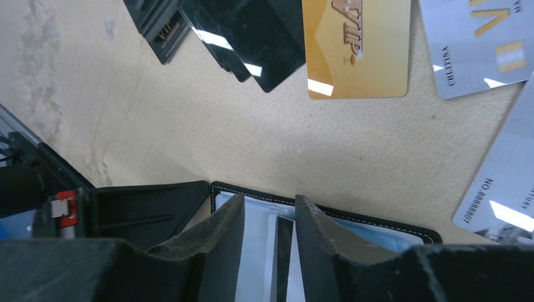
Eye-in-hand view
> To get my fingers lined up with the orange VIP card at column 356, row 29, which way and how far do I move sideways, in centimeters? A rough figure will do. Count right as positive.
+5
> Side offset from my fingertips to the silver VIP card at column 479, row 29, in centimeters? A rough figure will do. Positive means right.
+9
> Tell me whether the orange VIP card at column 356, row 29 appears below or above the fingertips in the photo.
above
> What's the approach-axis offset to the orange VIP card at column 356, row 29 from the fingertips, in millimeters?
60
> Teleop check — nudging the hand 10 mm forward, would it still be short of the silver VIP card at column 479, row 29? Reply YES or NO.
YES
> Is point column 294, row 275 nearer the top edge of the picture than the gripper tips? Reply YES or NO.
NO
